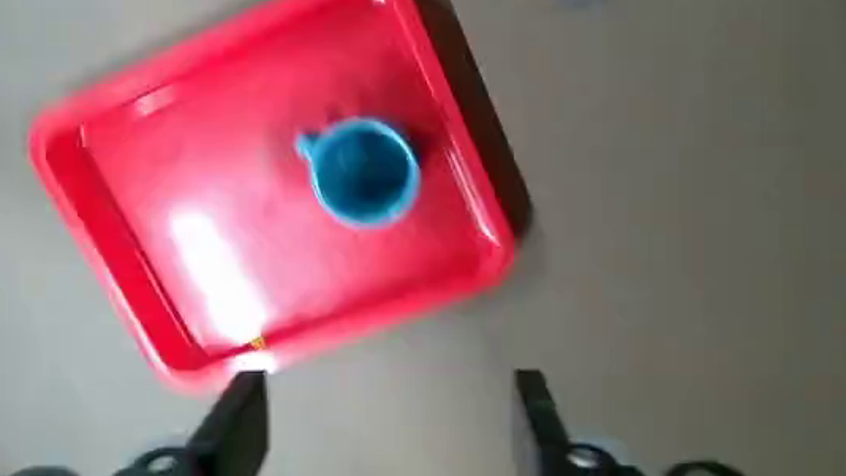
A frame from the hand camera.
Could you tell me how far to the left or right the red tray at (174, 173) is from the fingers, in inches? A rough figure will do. 8 inches left
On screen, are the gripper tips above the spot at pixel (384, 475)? yep
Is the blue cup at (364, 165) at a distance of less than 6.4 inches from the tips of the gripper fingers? nope
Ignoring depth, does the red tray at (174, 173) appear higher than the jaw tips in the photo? yep
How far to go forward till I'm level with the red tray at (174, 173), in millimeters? approx. 359 millimeters
